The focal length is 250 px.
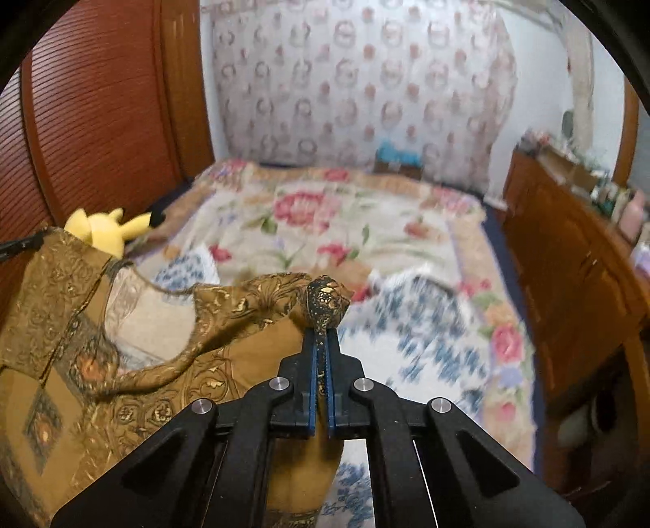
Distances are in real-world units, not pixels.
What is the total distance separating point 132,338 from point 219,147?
7.193 feet

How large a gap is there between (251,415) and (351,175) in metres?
1.204

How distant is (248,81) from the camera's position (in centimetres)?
148.3

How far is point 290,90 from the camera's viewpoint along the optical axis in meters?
1.496

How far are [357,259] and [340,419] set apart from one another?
653 millimetres

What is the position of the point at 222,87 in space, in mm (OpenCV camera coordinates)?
(-792, -1494, 1545)

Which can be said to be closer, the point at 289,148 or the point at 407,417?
the point at 407,417

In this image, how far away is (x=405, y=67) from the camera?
3.879 ft

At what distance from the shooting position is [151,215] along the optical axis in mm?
652

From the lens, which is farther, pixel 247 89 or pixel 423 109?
pixel 247 89

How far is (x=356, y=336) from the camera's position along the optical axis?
222 mm

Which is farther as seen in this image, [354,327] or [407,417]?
[354,327]

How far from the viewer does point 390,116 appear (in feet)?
4.792

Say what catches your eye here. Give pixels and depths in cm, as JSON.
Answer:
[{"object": "yellow plush toy", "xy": [105, 232], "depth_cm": 53.3}]

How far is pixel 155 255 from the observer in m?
0.703

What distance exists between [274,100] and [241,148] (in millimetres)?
536

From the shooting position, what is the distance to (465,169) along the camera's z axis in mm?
1473

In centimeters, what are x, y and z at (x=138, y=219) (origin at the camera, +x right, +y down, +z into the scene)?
(-55.5, -15.4, 61.8)
